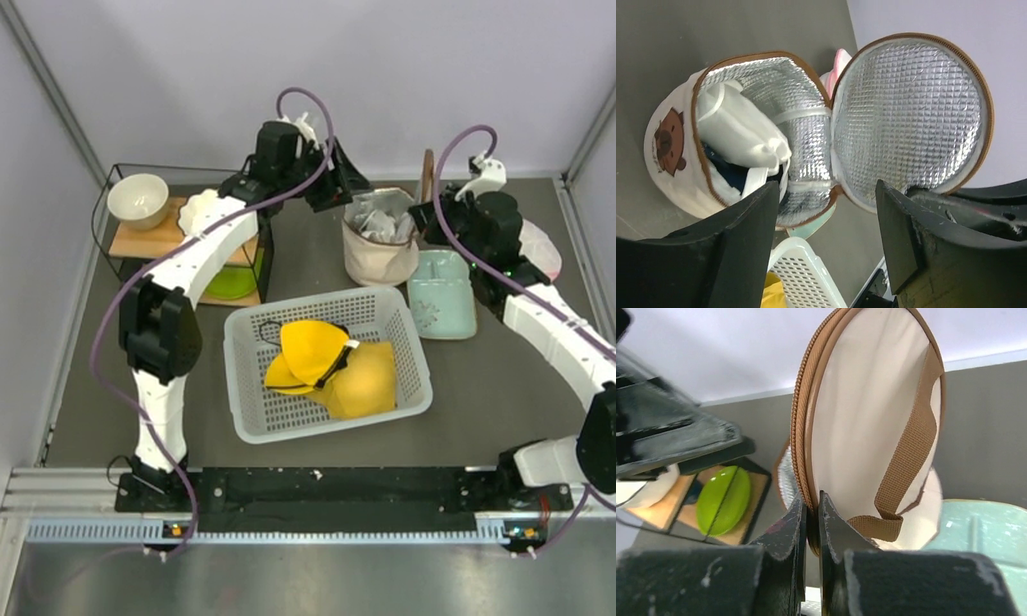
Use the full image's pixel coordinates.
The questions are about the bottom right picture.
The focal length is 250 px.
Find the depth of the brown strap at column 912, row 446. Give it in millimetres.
Approximately 183 mm
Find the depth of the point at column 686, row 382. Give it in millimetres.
Approximately 759 mm
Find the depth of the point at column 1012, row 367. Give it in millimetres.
Approximately 386 mm
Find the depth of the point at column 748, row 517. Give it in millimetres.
Approximately 491 mm
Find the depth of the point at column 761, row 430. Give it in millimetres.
Approximately 612 mm
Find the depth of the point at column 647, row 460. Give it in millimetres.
Approximately 162 mm
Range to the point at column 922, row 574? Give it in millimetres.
Approximately 32 mm
